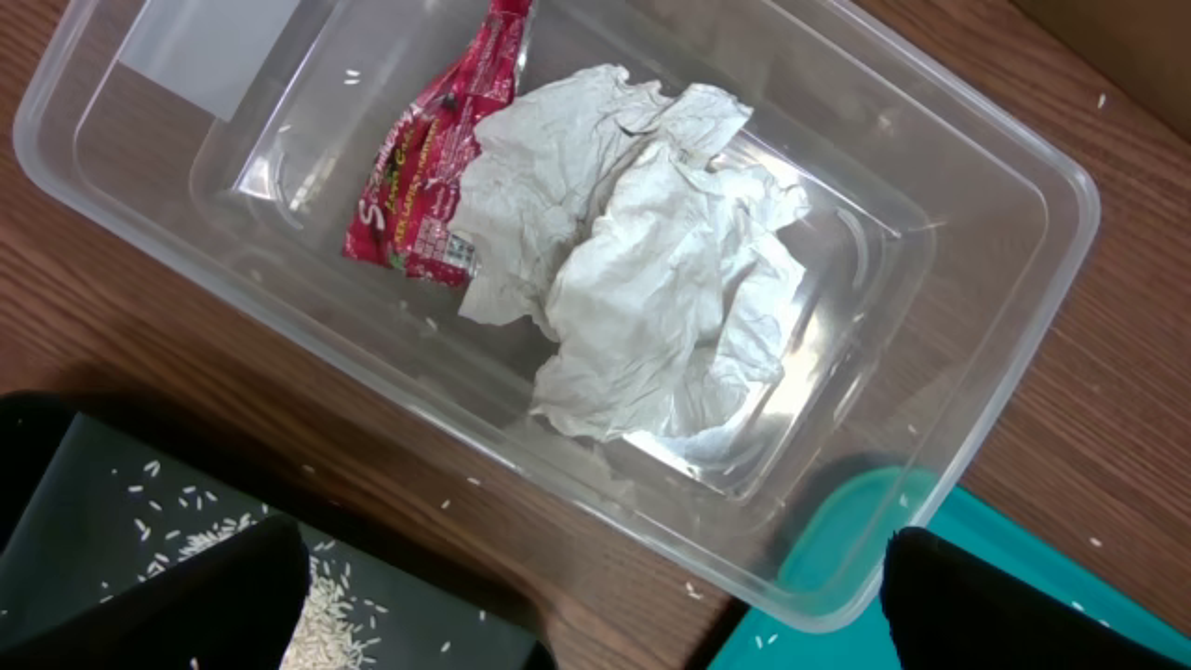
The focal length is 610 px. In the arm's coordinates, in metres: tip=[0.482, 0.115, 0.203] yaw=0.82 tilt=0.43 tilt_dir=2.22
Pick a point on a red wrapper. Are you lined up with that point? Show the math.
Red wrapper: pixel (399, 235)
Spot straight below the gripper: (563, 404)
Gap right in the picture ≈ -0.073 m
Gap up in the picture ≈ 0.072 m
Picture right, in the arm's axes = (cos(yaw), sin(yaw)) = (cos(0.82), sin(0.82)) = (0.682, 0.731)
Picture up, in the arm's axes = (-sin(yaw), cos(yaw)) = (-0.731, 0.682)
Move = gap right × picture right + gap up × picture up = -0.073 × (0.682, 0.731) + 0.072 × (-0.731, 0.682) = (-0.102, -0.004) m
Goal = tip + move = (0.482, 0.115) + (-0.102, -0.004) = (0.380, 0.111) m
Length of the move = √((-0.102)² + (-0.004)²) = 0.102 m
Lined up (within 0.02 m)? 0.102 ≥ 0.02, so no
